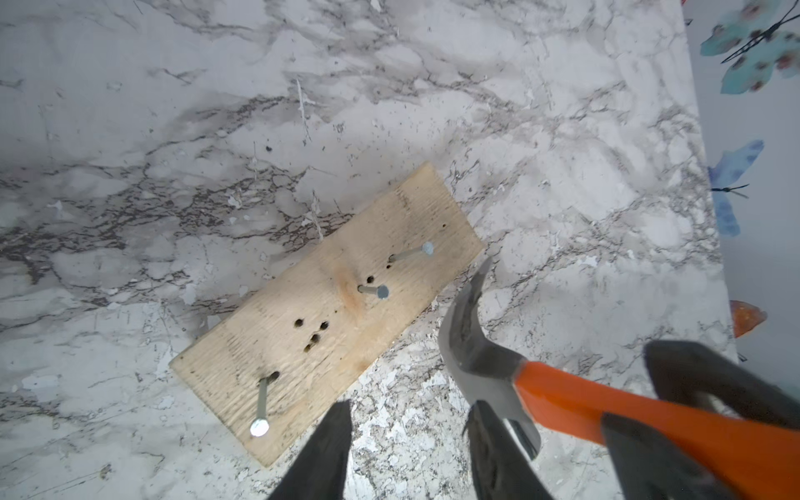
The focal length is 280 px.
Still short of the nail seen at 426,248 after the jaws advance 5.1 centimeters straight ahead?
Yes.
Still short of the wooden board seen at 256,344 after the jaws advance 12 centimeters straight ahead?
No.
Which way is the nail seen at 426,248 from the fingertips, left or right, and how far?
1.5 centimeters right.
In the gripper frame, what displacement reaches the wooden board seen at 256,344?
8.7 centimeters left / 3.1 centimeters down / 6.3 centimeters forward.
